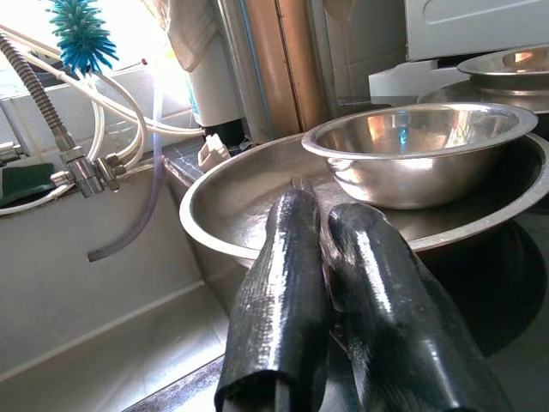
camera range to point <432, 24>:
20 inches
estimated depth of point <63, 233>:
20 inches
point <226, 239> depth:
8 inches
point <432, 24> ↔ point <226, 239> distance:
20 inches
